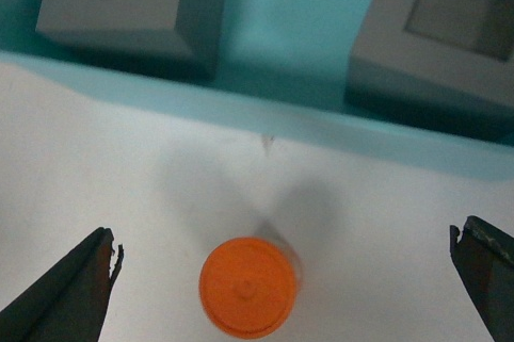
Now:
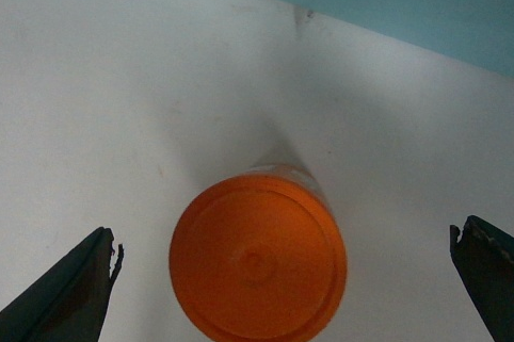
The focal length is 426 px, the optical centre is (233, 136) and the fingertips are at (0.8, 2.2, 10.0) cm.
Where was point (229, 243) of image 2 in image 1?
[231, 278]
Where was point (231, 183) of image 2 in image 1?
[228, 244]
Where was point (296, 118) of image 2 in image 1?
[273, 207]
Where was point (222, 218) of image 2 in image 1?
[225, 264]
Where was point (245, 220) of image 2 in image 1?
[239, 263]
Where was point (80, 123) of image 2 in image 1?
[129, 226]
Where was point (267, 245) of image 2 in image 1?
[252, 276]
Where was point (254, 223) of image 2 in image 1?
[244, 265]
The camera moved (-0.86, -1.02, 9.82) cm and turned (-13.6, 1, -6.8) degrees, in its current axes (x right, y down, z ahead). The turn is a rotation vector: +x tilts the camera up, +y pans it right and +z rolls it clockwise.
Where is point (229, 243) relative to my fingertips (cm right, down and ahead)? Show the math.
Same point in image 1: (231, 278)
Lens distortion: small
Corrected for the turn = (231, 278) rotated by (13.6, -1, 6.8) degrees = (214, 171)
Parallax in y = 171 - 243 = -72 px
Pixels from centre = 171 - 136 = 35 px
Depth = (focal length × move down - pixels from centre × move ahead) / parallax = (426 × (-1.02) - 35 × 9.82) / (-72) = (-434.52 - 343.7) / (-72) = -778.22 / (-72) = 10.8 cm
Right of the camera = (x - centre x) × depth / focal length = (229 - 233) × 10.8 / 426 = -0.1 cm
Down from the camera = (y - centre y) × depth / focal length = (243 - 136) × 10.8 / 426 = 2.7 cm
From the fingertips = (right, down, depth) - fingertips = (-0.1, 2.7, 10.8) - (0.8, 2.2, 10.0) = (-0.9, 0.5, 0.8) cm
Would closing now pinch that exact spot? yes
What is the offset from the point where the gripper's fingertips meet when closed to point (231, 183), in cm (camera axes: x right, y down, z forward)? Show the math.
Same point in image 1: (228, 244)
Lens distortion: small
Corrected for the turn = (228, 244) rotated by (13.6, -1, 6.8) degrees = (214, 139)
Parallax in y = 139 - 183 = -44 px
Pixels from centre = 139 - 136 = 3 px
Depth = (focal length × move down - pixels from centre × move ahead) / parallax = (426 × (-1.02) - 3 × 9.82) / (-44) = (-434.52 - 29.46) / (-44) = -463.98 / (-44) = 10.5 cm
Right of the camera = (x - centre x) × depth / focal length = (231 - 233) × 10.5 / 426 = 0.0 cm
Down from the camera = (y - centre y) × depth / focal length = (183 - 136) × 10.5 / 426 = 1.2 cm
From the fingertips = (right, down, depth) - fingertips = (0.0, 1.2, 10.5) - (0.8, 2.2, 10.0) = (-0.8, -1.0, 0.5) cm
Would closing now pinch that exact spot? maybe
